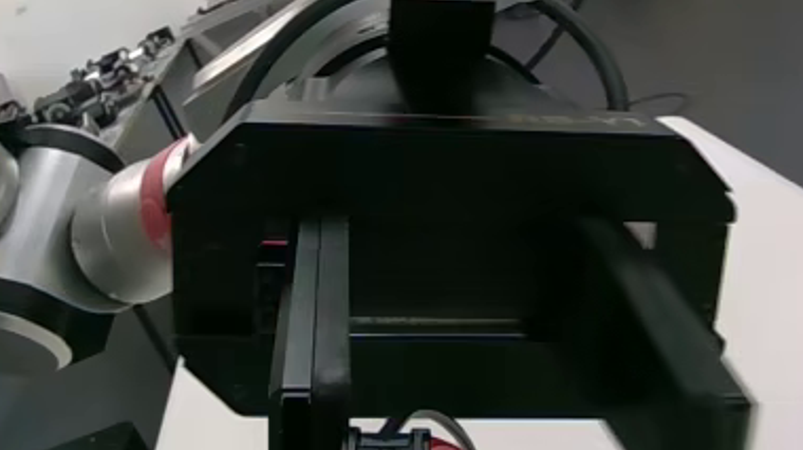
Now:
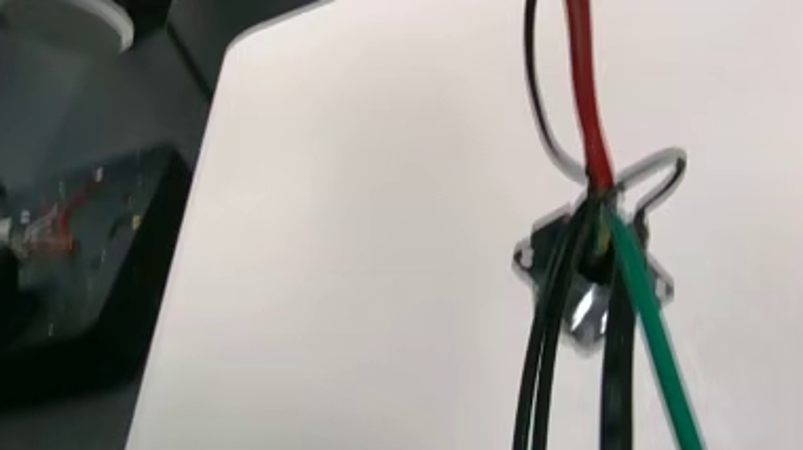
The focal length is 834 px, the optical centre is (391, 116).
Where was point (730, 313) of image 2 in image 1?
out of view
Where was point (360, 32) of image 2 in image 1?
hidden
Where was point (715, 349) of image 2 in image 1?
out of view
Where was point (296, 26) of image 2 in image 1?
hidden
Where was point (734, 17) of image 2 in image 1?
hidden
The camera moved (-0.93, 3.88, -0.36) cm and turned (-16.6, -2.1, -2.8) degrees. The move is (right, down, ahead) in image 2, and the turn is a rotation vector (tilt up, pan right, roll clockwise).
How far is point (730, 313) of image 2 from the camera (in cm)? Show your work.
Same point in image 1: out of view, so can't triangulate
Estimated depth ≈ 51.5 cm
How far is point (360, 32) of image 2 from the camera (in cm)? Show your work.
Same point in image 1: hidden, so can't triangulate
Estimated depth ≈ 107.0 cm
